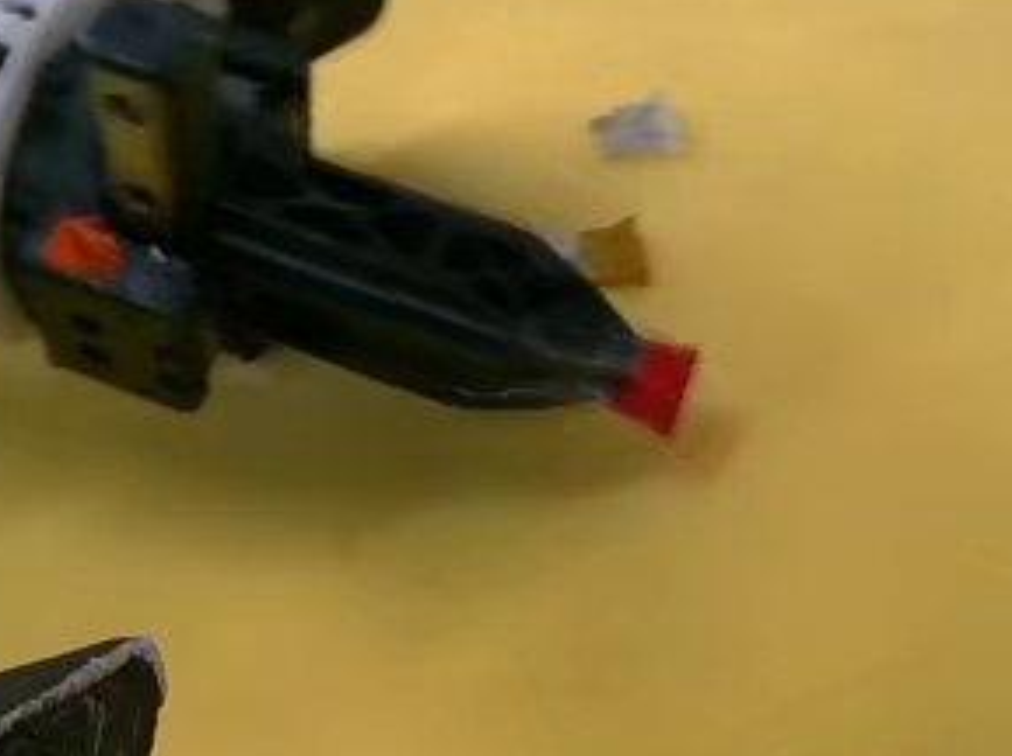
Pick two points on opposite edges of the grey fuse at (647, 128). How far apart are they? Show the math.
True size ≈ 2.0 cm
Endpoints: (595, 143), (676, 120)
Apparent size = √((676 - 595)² + (143 - 120)²) = 84 px
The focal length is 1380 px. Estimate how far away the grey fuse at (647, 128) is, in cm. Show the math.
Depth = focal length · true size / apparent size = 1380 · 2.0 / 84 = 32.9 cm
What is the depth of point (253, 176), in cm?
22.4
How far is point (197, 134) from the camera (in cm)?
20.7
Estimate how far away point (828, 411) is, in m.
0.25
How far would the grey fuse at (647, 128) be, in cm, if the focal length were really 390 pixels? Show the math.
Depth = focal length · true size / apparent size = 390 · 2.0 / 84 = 9.3 cm
